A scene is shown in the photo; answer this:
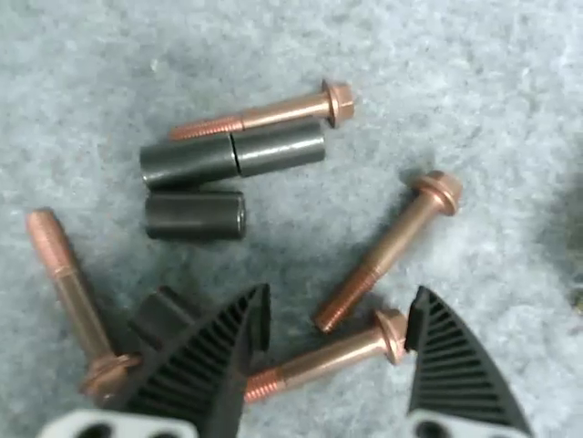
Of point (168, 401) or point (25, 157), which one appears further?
point (25, 157)

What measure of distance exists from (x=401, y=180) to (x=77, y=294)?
12.4cm

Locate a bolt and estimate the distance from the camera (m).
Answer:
[319,358], 0.136 m

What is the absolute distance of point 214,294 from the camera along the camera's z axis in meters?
0.147

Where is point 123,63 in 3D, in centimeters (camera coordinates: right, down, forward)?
(-7.6, -6.6, 17.4)

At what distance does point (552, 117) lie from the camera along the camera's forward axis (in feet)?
0.581

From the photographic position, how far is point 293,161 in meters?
0.155

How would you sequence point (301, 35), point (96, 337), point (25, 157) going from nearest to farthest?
1. point (96, 337)
2. point (25, 157)
3. point (301, 35)

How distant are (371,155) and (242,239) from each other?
6.2 centimetres

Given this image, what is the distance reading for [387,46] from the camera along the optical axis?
184mm

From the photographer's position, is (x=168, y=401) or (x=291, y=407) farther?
(x=291, y=407)

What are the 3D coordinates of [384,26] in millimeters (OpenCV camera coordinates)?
(37, -88, 187)

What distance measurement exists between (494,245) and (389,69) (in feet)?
0.283

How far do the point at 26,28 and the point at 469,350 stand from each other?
0.210 m

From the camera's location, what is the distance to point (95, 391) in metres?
0.124

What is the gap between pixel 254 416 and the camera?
0.446 ft

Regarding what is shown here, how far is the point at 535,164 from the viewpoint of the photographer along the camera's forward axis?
6.68 inches

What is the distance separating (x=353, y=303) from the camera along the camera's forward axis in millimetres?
145
